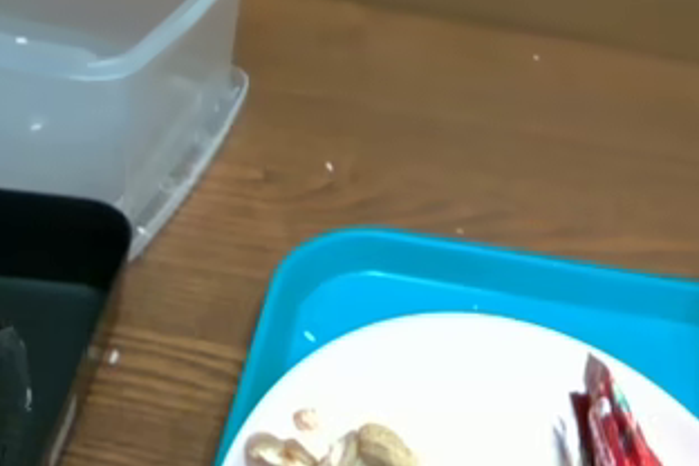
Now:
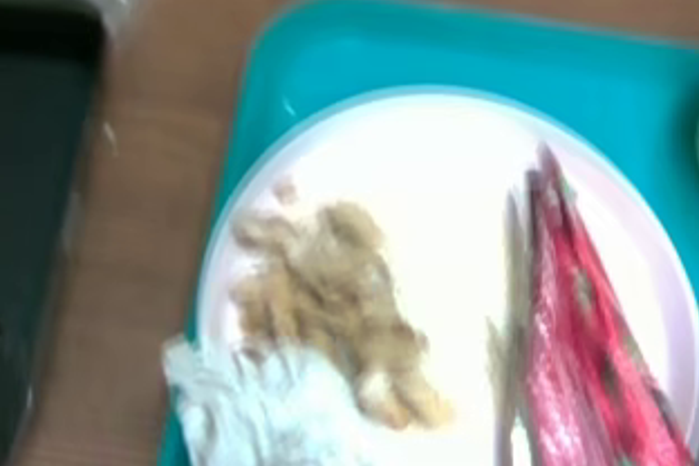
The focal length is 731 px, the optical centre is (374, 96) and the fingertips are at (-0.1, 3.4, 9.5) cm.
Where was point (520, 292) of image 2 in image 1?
out of view
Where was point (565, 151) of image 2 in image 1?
[614, 368]
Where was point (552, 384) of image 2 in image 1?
out of view
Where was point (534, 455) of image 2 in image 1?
out of view
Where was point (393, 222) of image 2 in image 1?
[425, 448]
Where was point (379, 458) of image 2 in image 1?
out of view
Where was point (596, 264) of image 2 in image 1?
out of view
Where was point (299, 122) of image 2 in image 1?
[321, 346]
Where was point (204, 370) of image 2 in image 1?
out of view
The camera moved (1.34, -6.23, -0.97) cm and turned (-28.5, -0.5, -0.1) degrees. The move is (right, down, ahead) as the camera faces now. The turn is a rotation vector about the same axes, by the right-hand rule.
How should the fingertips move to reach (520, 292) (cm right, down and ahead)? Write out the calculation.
Same point in image 1: out of view, so can't triangulate
Depth by eye ≈ 28.1 cm
Right of the camera = (x − centre x) × depth / focal length = (520 − 374) × 28.1 / 731 = 5.6 cm
Down from the camera = (y − centre y) × depth / focal length = (292 − 96) × 28.1 / 731 = 7.5 cm
Offset = (right, down, depth) − fingertips = (5.6, 7.5, 28.1) − (-0.1, 3.4, 9.5) = (5.7, 4.1, 18.6) cm
Is that point where the fingertips would close? no
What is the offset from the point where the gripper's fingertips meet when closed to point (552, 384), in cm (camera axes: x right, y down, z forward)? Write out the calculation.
Same point in image 1: out of view, so can't triangulate
Depth by eye ≈ 24.2 cm
Right of the camera = (x − centre x) × depth / focal length = (552 − 374) × 24.2 / 731 = 5.9 cm
Down from the camera = (y − centre y) × depth / focal length = (384 − 96) × 24.2 / 731 = 9.5 cm
Offset = (right, down, depth) − fingertips = (5.9, 9.5, 24.2) − (-0.1, 3.4, 9.5) = (6.0, 6.1, 14.7) cm
Is that point where the fingertips would close? no
